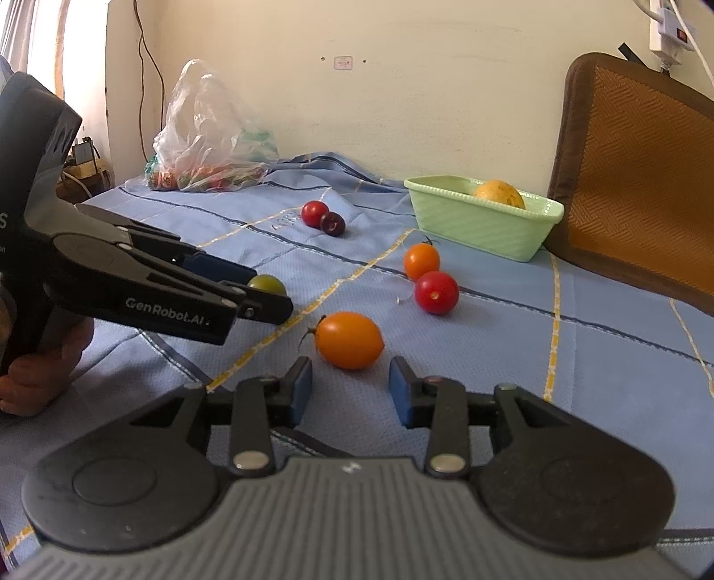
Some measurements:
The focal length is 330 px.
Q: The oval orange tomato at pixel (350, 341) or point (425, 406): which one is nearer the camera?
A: point (425, 406)
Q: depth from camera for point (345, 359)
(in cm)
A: 15.7
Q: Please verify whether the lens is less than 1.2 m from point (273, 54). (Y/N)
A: Y
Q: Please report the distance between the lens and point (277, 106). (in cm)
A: 53.0
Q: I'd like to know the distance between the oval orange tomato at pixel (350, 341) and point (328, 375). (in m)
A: 0.024
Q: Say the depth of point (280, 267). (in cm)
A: 26.2
